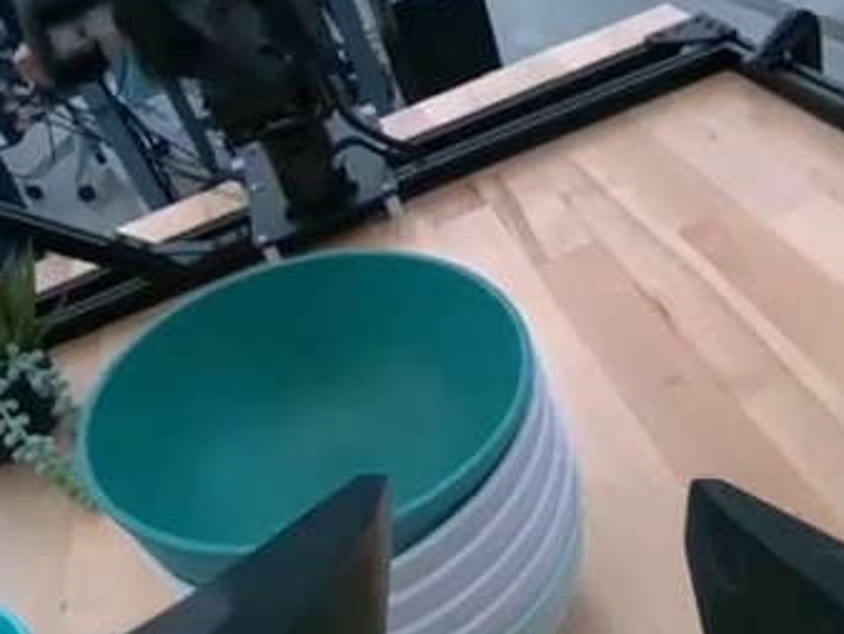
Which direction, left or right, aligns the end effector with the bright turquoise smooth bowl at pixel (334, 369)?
Left.
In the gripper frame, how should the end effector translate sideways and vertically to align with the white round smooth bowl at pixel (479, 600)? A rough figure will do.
1 centimeter left, 9 centimeters down.
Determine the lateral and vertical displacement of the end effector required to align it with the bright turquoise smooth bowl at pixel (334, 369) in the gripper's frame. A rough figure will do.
7 centimeters left, 5 centimeters down.
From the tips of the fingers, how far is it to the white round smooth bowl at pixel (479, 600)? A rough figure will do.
14 centimeters.
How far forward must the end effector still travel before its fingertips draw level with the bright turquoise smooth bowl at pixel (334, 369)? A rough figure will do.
21 centimeters.
